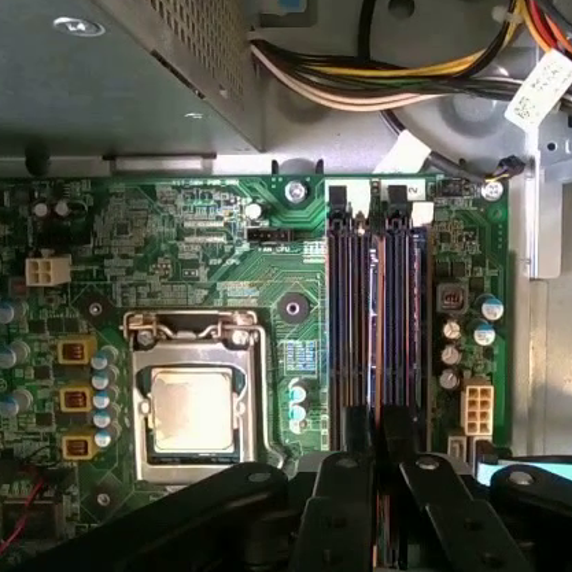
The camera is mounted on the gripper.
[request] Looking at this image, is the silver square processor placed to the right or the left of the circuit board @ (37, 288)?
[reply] Right.
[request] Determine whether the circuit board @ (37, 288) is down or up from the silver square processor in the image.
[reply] Up.
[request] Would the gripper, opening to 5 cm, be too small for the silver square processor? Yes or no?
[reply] No.
